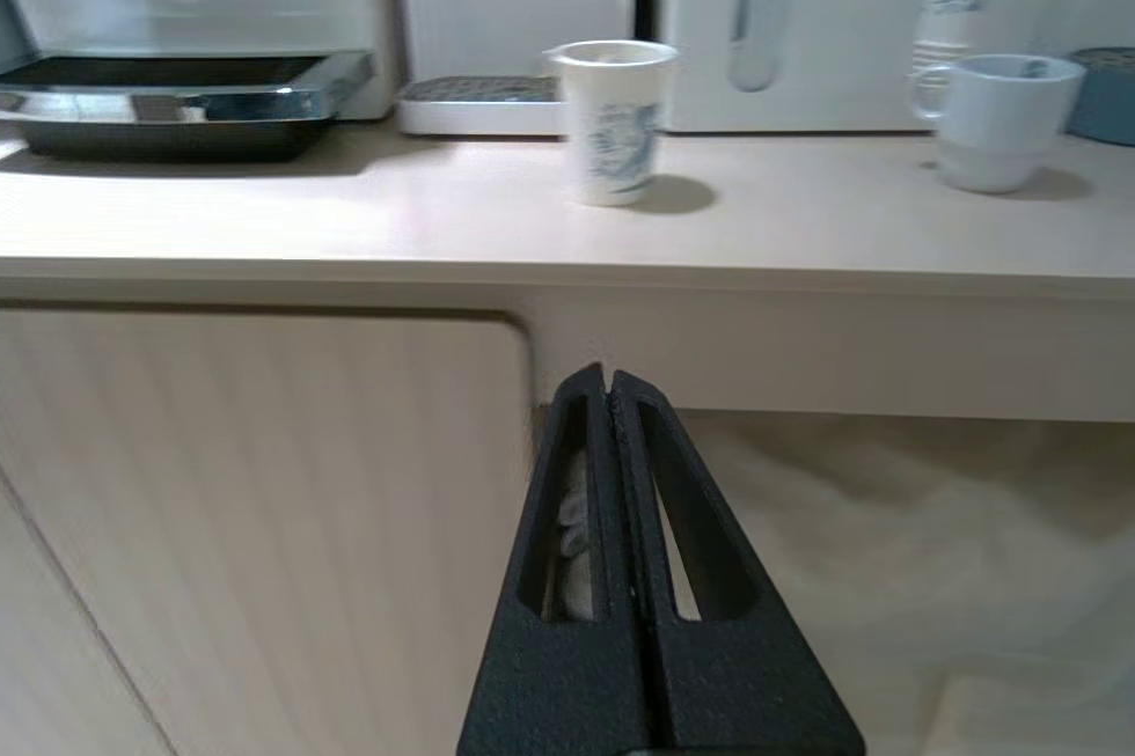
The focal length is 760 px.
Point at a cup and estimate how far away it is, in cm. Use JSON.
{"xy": [1012, 90], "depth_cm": 47.2}
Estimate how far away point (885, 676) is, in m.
0.757
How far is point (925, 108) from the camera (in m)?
0.536
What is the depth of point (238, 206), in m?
0.520
